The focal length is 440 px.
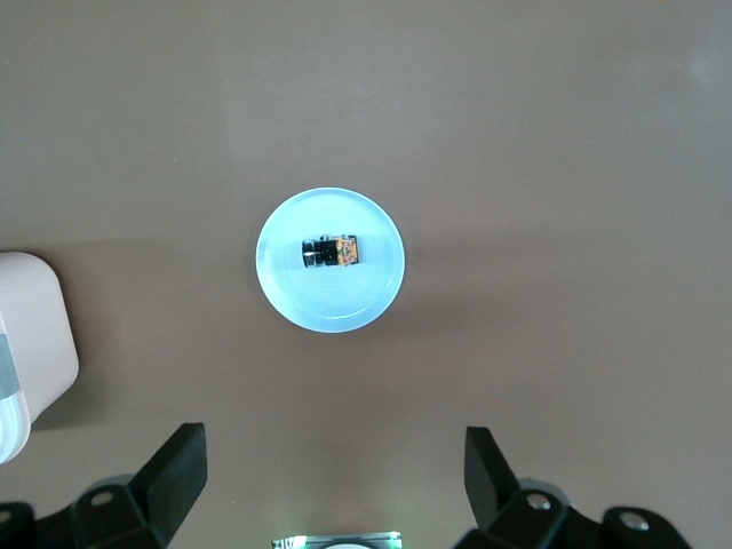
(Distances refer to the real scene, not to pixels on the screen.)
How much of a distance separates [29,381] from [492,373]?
1.817 feet

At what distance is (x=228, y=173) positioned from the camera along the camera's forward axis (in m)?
0.543

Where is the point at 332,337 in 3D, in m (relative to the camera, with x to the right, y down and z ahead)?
(-0.049, 0.083, 0.593)

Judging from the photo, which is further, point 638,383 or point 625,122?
point 638,383

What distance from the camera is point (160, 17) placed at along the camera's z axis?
501 mm

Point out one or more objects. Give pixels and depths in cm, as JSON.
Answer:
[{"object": "blue plate", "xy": [378, 287], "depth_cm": 57.5}]

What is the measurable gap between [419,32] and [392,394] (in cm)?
45.6

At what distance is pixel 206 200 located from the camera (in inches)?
21.67

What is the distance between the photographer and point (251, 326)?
59.0 centimetres

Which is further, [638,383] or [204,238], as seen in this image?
[638,383]

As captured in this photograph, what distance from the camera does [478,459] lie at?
12.8cm

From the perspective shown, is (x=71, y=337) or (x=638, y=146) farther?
(x=71, y=337)

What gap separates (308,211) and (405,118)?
16.2 cm

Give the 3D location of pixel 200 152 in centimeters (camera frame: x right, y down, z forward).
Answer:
(-20.5, -15.1, 53.7)

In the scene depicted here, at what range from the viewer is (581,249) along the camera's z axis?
56.6cm

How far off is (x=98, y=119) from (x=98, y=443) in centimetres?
44.6

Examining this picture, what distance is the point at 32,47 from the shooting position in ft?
1.665

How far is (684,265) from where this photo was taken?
57.1cm
